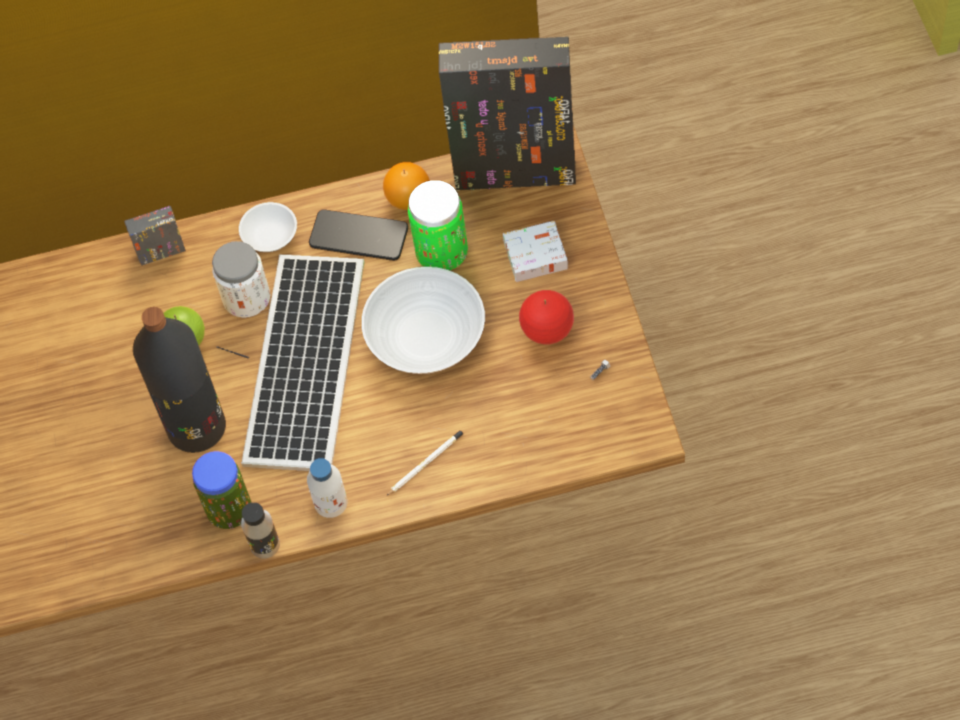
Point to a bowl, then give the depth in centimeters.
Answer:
(423,320), 310.7 centimeters

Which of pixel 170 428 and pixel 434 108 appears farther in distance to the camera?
pixel 434 108

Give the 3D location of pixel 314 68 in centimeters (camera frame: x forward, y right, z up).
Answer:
(342.6, -27.2, 47.9)

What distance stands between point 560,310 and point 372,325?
283mm

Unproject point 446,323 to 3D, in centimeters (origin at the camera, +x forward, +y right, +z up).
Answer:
(310.1, -5.0, 5.4)

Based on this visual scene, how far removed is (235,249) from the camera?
3.067 meters

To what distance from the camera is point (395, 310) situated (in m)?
3.110

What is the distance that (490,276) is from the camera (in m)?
3.142

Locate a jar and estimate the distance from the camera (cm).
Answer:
(437, 225), 304.2 cm

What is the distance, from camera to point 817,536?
12.324 feet

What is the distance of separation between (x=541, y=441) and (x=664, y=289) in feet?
3.634

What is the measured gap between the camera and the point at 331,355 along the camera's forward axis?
307.3cm

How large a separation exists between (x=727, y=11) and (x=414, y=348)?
1.595 metres

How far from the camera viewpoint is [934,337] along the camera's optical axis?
394.4cm

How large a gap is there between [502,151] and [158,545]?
778 mm

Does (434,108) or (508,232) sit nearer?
(508,232)

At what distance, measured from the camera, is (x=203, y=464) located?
287.6 centimetres

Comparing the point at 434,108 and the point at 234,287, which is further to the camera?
the point at 434,108

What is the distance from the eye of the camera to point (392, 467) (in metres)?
2.992
